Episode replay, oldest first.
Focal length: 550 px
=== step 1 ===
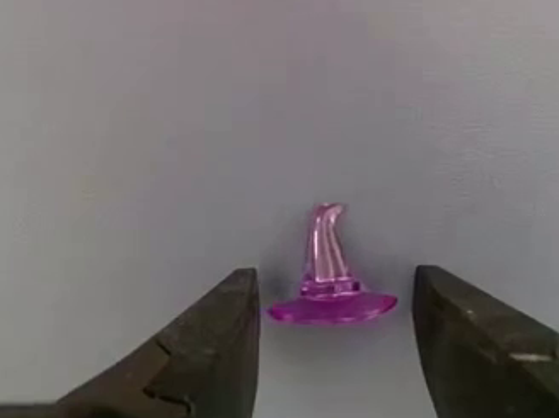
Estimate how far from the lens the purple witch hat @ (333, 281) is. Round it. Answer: 4 inches
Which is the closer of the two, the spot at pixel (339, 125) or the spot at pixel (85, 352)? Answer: The spot at pixel (339, 125)
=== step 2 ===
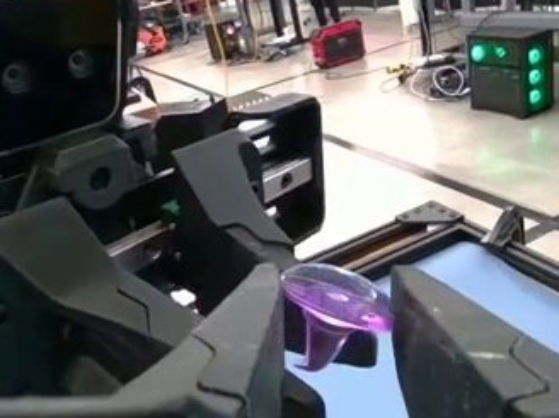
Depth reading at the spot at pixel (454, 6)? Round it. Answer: 177 inches
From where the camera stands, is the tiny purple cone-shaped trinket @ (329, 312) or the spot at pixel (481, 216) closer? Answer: The tiny purple cone-shaped trinket @ (329, 312)
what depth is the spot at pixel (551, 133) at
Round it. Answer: 119 inches
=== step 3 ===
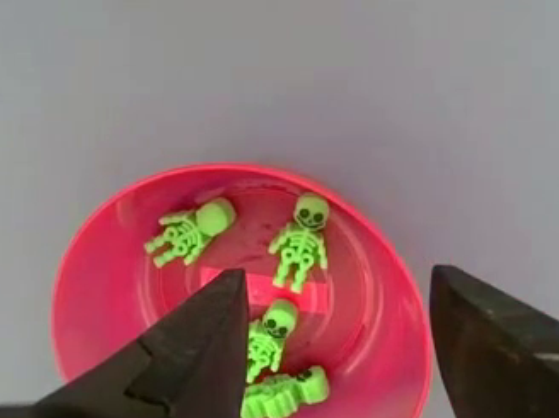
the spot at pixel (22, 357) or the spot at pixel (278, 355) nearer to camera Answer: The spot at pixel (278, 355)
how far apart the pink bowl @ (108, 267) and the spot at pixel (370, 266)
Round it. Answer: 4 inches
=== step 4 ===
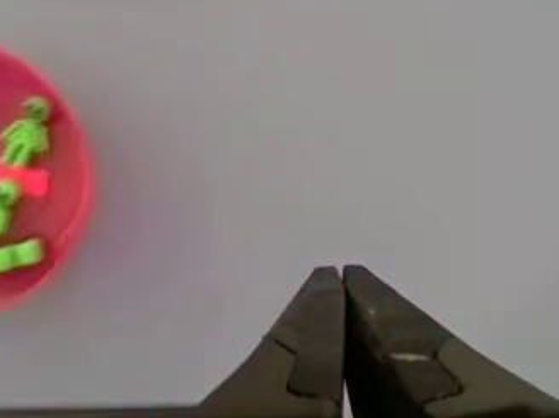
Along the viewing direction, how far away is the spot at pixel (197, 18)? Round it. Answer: 11 inches
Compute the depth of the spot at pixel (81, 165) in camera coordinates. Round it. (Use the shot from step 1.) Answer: 4 inches
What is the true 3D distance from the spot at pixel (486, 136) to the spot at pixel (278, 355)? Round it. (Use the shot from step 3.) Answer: 4 inches
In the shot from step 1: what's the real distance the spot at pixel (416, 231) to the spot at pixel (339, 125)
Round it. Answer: 1 inch
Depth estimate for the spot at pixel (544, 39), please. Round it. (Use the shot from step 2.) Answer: 127 inches
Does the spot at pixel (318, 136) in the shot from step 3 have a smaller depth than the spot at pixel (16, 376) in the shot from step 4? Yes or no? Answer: Yes
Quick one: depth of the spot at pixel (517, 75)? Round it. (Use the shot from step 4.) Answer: 11 inches
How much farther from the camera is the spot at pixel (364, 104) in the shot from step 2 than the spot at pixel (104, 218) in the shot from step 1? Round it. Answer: 166 inches
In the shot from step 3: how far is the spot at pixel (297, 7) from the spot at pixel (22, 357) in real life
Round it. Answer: 7 inches
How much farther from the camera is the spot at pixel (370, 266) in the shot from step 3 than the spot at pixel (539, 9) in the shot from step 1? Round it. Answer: 4 inches
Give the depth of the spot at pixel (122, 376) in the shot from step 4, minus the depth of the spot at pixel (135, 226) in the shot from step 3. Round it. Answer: 4 inches
